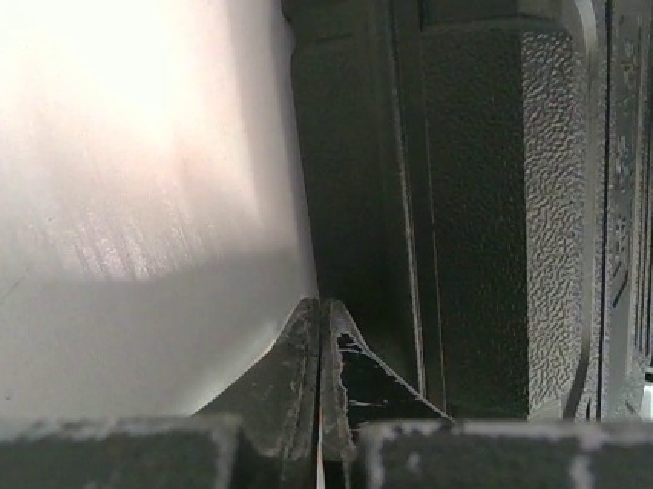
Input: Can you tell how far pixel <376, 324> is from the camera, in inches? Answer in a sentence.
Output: The scene depth at pixel <376, 324> is 5.8 in.
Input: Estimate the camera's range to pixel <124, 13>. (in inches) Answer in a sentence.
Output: In camera coordinates, pixel <124, 13> has a depth of 4.3 in.
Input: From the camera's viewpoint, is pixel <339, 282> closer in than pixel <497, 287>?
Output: No
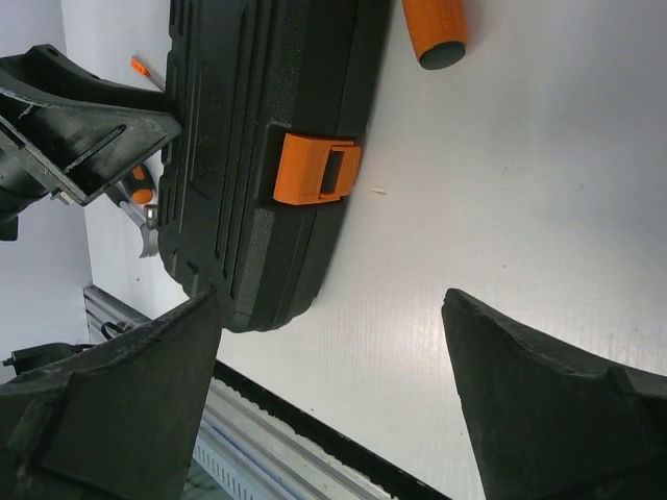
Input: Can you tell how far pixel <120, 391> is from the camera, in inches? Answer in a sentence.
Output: The scene depth at pixel <120, 391> is 3.1 in.
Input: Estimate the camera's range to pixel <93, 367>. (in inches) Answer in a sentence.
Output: In camera coordinates, pixel <93, 367> has a depth of 3.1 in.
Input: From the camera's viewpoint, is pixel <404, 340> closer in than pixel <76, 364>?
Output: No
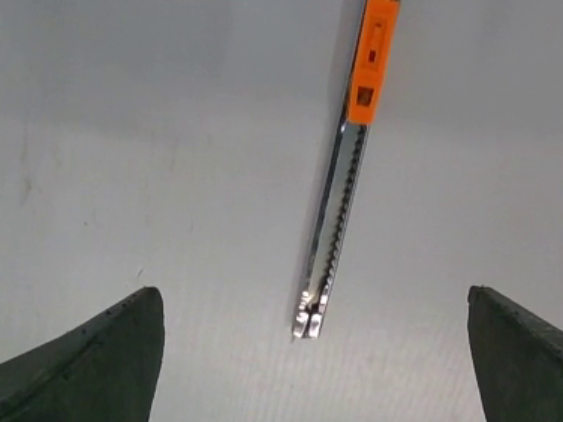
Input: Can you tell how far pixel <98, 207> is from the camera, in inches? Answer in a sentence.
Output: The scene depth at pixel <98, 207> is 8.0 in.
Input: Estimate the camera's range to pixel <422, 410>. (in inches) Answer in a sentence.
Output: In camera coordinates, pixel <422, 410> has a depth of 8.7 in.
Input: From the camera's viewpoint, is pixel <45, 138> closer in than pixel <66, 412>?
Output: No
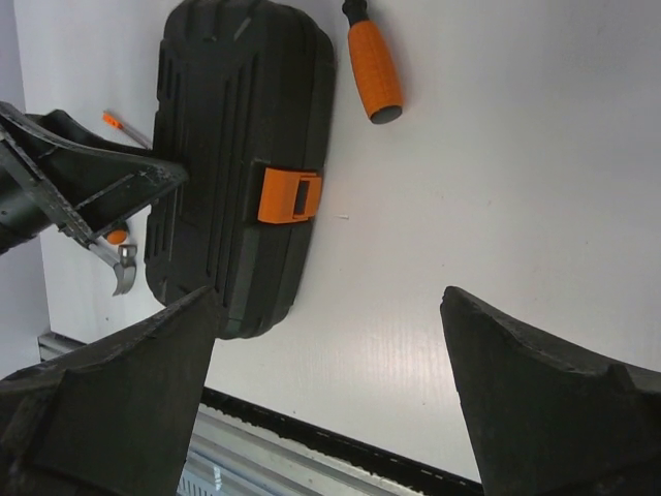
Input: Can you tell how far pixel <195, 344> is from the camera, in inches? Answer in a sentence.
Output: The scene depth at pixel <195, 344> is 4.8 in.
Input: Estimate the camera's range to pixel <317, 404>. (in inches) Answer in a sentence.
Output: In camera coordinates, pixel <317, 404> has a depth of 13.4 in.
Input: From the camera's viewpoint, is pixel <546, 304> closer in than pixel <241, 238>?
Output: Yes
